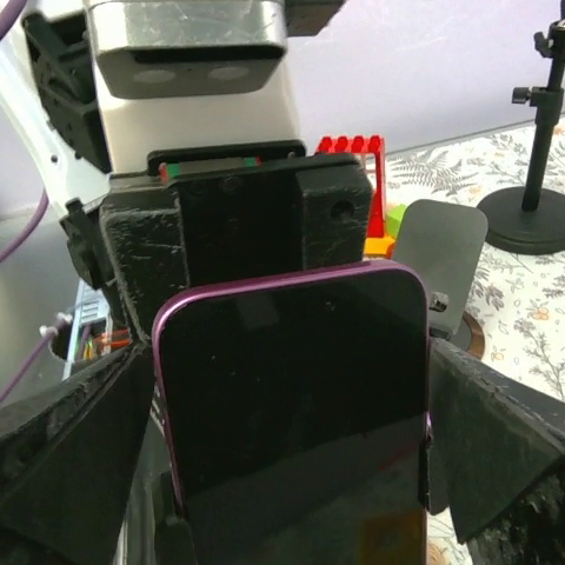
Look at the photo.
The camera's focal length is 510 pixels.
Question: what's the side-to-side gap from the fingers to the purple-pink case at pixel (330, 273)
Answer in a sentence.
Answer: Taken left-right from the claw, the purple-pink case is located 1 centimetre right.

